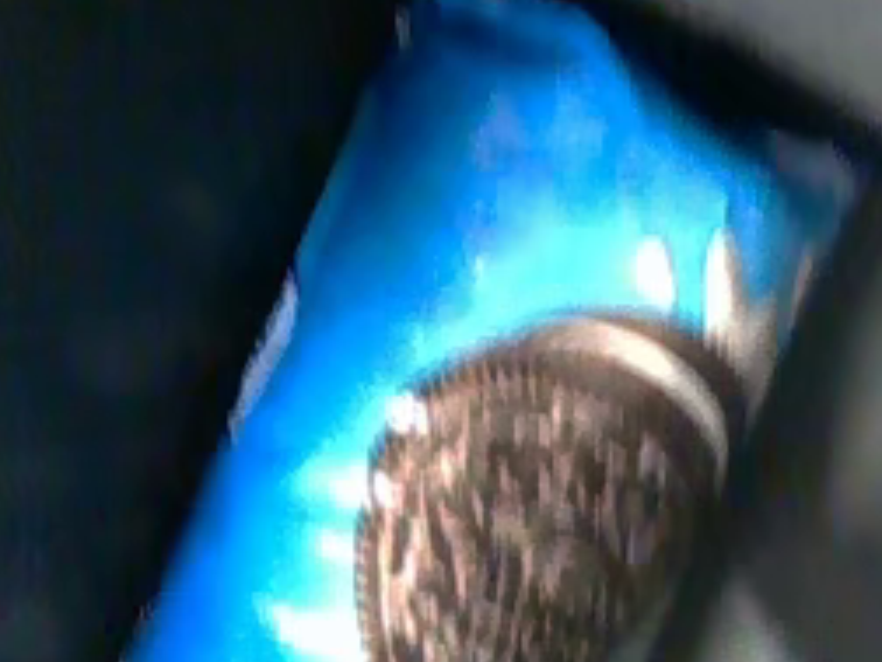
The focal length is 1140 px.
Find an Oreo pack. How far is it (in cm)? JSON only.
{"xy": [558, 253], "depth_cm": 8.8}
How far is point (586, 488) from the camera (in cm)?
8.8
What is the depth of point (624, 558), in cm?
9.1
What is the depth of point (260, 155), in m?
0.090
